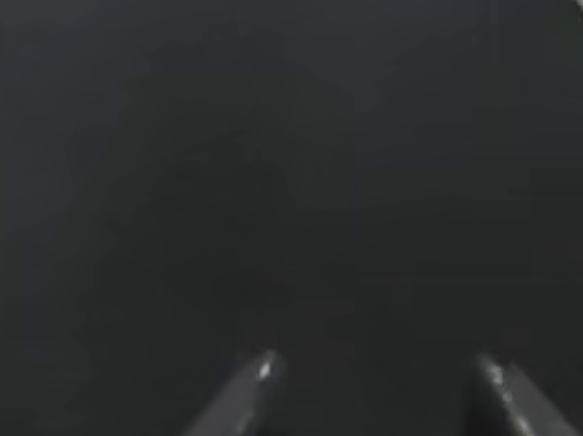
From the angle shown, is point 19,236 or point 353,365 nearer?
point 353,365

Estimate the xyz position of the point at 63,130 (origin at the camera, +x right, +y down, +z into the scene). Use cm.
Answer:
(-10.1, -3.9, 40.5)

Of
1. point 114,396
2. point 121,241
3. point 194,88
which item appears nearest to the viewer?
point 114,396

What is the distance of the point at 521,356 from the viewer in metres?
0.321

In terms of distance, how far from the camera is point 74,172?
15.32 inches

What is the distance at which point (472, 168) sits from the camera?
380 mm

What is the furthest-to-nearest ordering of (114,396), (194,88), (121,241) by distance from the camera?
(194,88)
(121,241)
(114,396)

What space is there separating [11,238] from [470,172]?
0.621 ft

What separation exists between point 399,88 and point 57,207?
0.526ft

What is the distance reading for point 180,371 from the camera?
32.5cm

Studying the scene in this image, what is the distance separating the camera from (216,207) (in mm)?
373

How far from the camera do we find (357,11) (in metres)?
0.452

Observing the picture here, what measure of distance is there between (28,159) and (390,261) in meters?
0.163

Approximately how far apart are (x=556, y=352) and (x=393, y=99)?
0.144m

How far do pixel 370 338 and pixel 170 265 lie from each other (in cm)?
8.4

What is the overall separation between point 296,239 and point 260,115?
0.074m

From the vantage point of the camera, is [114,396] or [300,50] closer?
[114,396]

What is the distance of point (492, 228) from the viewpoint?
359mm

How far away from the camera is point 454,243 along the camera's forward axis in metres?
0.355

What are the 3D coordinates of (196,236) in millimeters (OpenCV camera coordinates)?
(-38, 7, 364)

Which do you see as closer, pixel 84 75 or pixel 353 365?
pixel 353 365

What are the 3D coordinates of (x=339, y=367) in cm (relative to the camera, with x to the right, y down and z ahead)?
(1.7, 5.3, 32.2)

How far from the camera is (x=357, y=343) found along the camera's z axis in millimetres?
328
